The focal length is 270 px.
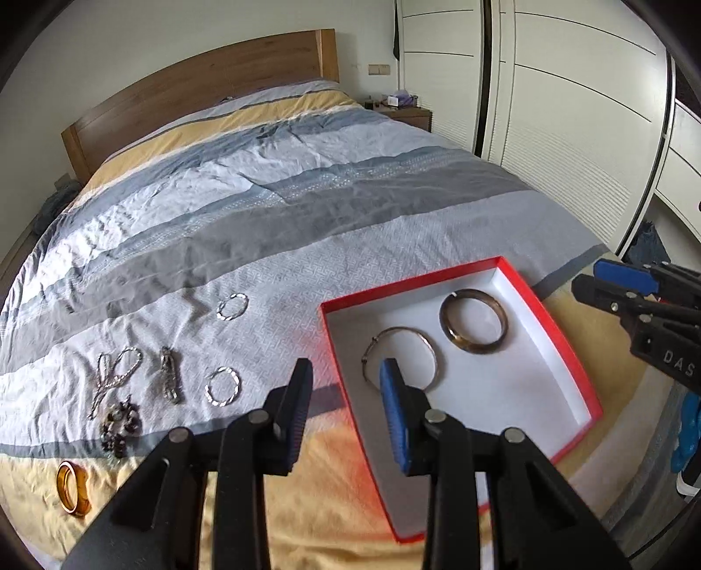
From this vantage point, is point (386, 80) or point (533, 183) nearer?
point (533, 183)

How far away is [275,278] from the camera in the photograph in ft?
1.02

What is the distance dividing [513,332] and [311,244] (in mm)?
264

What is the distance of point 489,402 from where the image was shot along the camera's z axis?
201 millimetres

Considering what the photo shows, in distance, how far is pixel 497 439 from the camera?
0.07 m

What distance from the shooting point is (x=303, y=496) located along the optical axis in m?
0.16

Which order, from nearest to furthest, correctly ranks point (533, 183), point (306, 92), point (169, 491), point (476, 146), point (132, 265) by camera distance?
point (169, 491)
point (132, 265)
point (533, 183)
point (306, 92)
point (476, 146)

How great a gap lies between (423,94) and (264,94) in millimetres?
1025

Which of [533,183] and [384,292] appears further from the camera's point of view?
[533,183]

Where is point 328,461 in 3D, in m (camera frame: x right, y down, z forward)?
(-0.014, 0.129, 0.181)

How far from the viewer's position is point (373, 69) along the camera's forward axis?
138.7 cm

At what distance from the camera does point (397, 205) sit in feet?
1.28

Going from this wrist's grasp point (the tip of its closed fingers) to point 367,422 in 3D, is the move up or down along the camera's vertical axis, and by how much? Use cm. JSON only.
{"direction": "down", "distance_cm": 6.8}

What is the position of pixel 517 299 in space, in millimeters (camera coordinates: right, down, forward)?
(183, 5, 248)

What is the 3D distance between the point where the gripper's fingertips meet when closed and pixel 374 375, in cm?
10.4

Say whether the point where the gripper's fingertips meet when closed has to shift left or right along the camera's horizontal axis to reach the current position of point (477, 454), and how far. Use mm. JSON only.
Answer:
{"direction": "right", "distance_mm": 40}

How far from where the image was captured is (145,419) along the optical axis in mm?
197

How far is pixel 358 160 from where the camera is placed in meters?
0.55

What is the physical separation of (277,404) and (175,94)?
70.57 inches

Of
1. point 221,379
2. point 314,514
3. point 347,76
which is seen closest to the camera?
point 314,514

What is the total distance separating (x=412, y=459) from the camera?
0.220 feet

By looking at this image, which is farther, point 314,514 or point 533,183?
point 533,183

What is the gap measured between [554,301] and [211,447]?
13.80 inches

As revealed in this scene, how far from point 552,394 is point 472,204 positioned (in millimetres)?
314

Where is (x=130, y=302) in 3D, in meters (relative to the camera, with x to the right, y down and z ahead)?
(-0.317, 0.011, 0.301)

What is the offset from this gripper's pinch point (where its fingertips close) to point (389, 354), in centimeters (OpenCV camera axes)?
(3.9, 1.9, 10.8)

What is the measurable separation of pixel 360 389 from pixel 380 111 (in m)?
1.65
